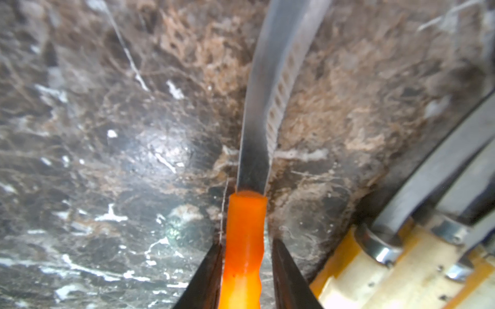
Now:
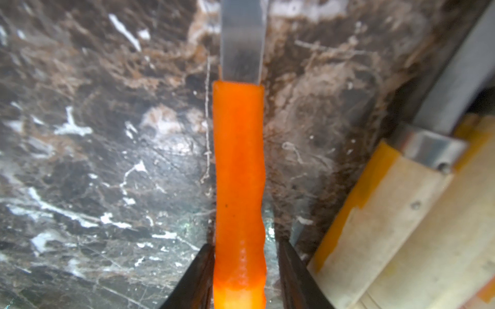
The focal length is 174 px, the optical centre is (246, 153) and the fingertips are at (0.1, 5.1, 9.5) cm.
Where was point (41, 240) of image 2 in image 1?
[65, 290]
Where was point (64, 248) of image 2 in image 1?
[85, 296]
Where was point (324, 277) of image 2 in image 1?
out of view
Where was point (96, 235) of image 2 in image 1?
[117, 286]
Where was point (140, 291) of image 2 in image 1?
out of view
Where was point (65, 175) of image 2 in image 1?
[98, 246]
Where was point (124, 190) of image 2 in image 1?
[148, 256]
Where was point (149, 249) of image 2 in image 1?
[163, 295]
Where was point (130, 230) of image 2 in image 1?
[148, 282]
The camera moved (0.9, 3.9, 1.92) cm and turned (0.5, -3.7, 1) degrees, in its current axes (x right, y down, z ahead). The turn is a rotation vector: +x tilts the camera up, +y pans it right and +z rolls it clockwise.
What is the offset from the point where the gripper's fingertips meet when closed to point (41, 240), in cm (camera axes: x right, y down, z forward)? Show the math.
Same point in image 1: (65, 290)
Lens distortion: small, but non-square pixels can throw off triangulation
Depth by eye ≈ 9.8 cm
Right of the camera ≈ -11.7 cm
Down from the camera ≈ 4.6 cm
From the fingertips = (right, down, depth) - fingertips = (-11.7, 4.6, 9.8) - (0.1, 5.1, 9.5) = (-11.8, -0.5, 0.3) cm
Between the fingers? no
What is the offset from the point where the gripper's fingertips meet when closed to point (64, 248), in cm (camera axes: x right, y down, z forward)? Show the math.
Same point in image 1: (85, 296)
Lens distortion: small, but non-square pixels can throw off triangulation
Depth by eye ≈ 10.1 cm
Right of the camera ≈ -10.7 cm
Down from the camera ≈ 5.2 cm
From the fingertips = (right, down, depth) - fingertips = (-10.7, 5.2, 10.1) - (0.1, 5.1, 9.5) = (-10.8, 0.1, 0.6) cm
Between the fingers? no
